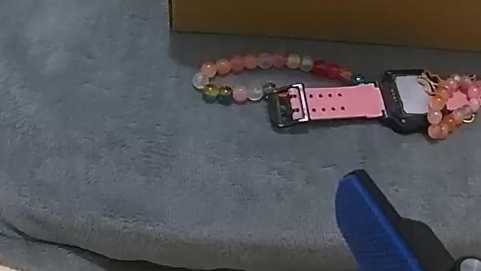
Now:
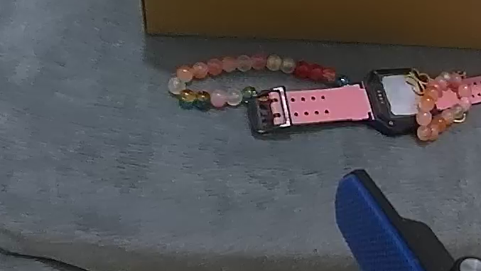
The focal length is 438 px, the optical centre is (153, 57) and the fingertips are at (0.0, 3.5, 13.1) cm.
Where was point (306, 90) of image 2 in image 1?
[324, 87]
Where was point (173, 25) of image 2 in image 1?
[198, 23]
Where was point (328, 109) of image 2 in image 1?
[344, 106]
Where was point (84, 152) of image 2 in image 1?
[112, 141]
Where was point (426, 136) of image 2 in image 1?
[436, 135]
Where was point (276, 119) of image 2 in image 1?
[295, 114]
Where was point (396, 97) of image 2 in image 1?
[409, 96]
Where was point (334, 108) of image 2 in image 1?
[350, 105]
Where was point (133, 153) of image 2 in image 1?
[160, 143]
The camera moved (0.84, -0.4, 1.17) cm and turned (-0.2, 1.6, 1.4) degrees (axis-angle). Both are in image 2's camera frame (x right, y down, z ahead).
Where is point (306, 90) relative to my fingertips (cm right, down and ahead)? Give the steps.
Match in image 1: (324, 87)
Lens distortion: too large to triangulate
Depth: about 24.1 cm
Right of the camera: about 8.8 cm
Down from the camera: about 1.8 cm
From the fingertips = (right, down, depth) - fingertips = (8.8, 1.8, 24.1) - (0.0, 3.5, 13.1) = (8.8, -1.7, 11.0) cm
Between the fingers? no
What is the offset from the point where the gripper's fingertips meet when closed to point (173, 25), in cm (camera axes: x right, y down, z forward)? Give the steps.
Match in image 1: (198, 23)
Lens distortion: small
Without the rotation = (198, 23) rotated by (0.2, -1.6, -1.4) degrees = (185, 21)
Parallax in x = 185 - 173 = 12 px
Pixels from centre = 185 - 153 = 32 px
Depth = (focal length * move right - pixels from centre * move ahead) / parallax = (438 * 0.84 - 32 * 1.17) / 12 = (367.92 - 37.44) / 12 = 330.48 / 12 = 27.5 cm
Right of the camera = (x - centre x) * depth / focal length = (173 - 153) * 27.5 / 438 = 1.3 cm
Down from the camera = (y - centre y) * depth / focal length = (25 - 57) * 27.5 / 438 = -2.0 cm
From the fingertips = (right, down, depth) - fingertips = (1.3, -2.0, 27.5) - (0.0, 3.5, 13.1) = (1.3, -5.5, 14.4) cm
Between the fingers? no
